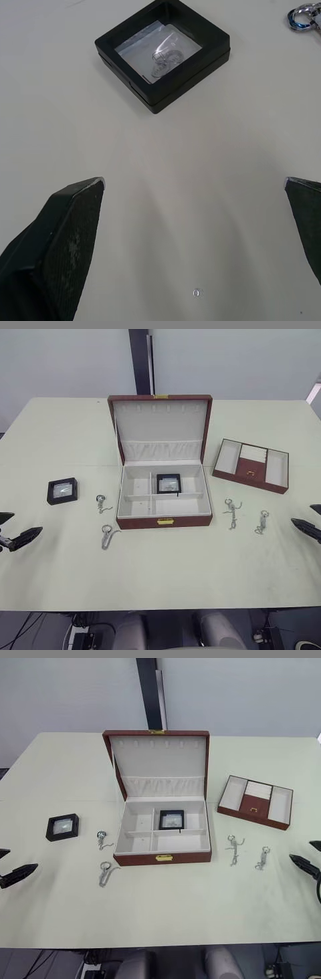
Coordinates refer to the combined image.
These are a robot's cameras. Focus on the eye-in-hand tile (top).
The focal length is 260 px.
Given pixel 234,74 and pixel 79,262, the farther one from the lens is pixel 234,74.
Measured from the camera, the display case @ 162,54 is 19cm away.
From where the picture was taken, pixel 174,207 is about 15cm away.
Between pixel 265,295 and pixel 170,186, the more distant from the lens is pixel 170,186.
